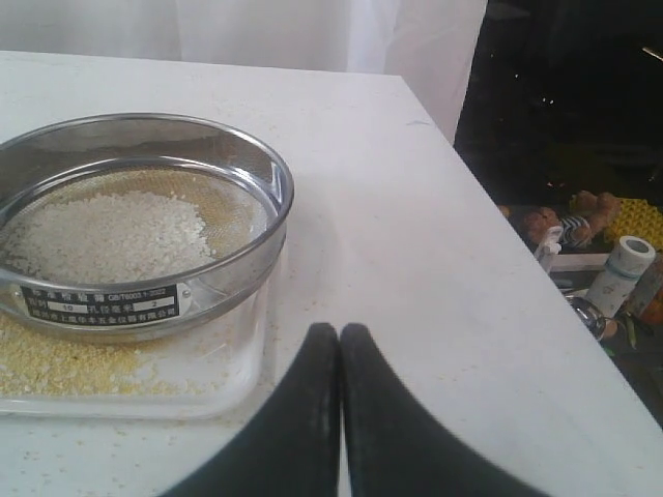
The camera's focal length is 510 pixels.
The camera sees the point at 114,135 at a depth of 16 in.
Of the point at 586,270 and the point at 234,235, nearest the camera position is the point at 234,235.
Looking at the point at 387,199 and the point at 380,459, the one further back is the point at 387,199.
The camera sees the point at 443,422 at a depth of 11 in.
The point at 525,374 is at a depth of 13 in.
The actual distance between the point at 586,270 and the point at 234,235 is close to 48 in.
